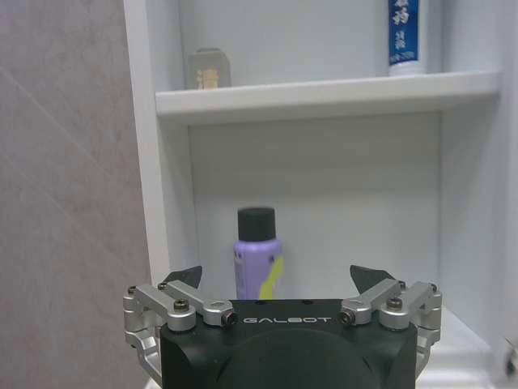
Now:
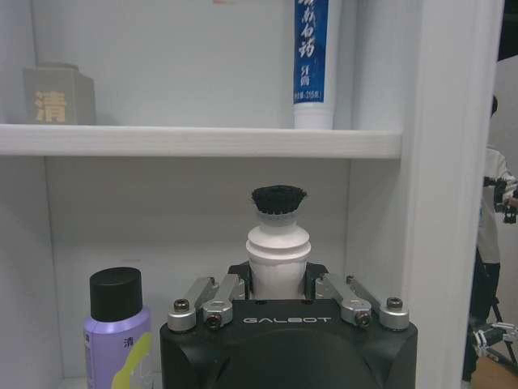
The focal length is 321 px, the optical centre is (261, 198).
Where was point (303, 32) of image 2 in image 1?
[397, 2]
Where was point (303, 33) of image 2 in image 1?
[397, 3]
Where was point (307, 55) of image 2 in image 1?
[402, 22]
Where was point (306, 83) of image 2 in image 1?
[401, 46]
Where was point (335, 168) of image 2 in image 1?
[426, 123]
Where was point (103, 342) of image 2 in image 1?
[252, 258]
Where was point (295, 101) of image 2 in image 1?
[391, 62]
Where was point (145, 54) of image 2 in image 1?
[262, 40]
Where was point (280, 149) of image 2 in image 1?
[392, 94]
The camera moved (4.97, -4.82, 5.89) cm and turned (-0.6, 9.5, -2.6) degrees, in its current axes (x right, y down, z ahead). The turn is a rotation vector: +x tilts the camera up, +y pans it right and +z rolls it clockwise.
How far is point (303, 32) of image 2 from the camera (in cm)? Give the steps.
Match in image 1: (397, 2)
Lens distortion: small
Corrected for the turn = (397, 2) rotated by (0.6, -9.5, 2.6) degrees = (347, 13)
Shift in x = 347 - 303 = 44 px
Pixels from centre = 347 - 261 = 86 px
Depth = (focal length · move right - pixels from centre · move ahead) / shift = (321 · 4.97 - 86 · 5.89) / 44 = (1595.37 - 506.54) / 44 = 1088.83 / 44 = 24.7 cm
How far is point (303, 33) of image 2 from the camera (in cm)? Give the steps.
Match in image 1: (397, 3)
Lens distortion: small
Corrected for the turn = (397, 3) rotated by (0.6, -9.5, 2.6) degrees = (347, 14)
Shift in x = 347 - 303 = 44 px
Pixels from centre = 347 - 261 = 86 px
Depth = (focal length · move right - pixels from centre · move ahead) / shift = (321 · 4.97 - 86 · 5.89) / 44 = (1595.37 - 506.54) / 44 = 1088.83 / 44 = 24.7 cm
